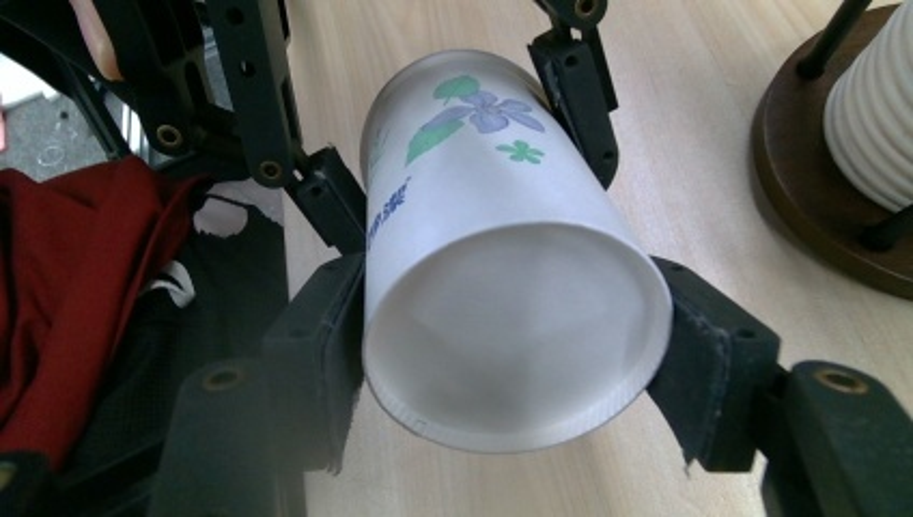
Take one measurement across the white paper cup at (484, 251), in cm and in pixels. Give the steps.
Physical size: about 3.9 cm
Edge pixels: (370, 253), (639, 250)
Size in the image = sqrt((639 - 370)^2 + (253 - 250)^2) = 269 px
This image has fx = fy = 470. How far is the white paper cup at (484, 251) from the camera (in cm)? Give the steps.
Depth = focal length * physical size / size in the image = 470 * 3.9 / 269 = 6.8 cm
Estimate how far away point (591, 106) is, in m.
0.111
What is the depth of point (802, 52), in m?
0.164
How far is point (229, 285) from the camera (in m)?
0.273
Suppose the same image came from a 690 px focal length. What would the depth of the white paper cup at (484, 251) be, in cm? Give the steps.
Depth = focal length * physical size / size in the image = 690 * 3.9 / 269 = 10.0 cm
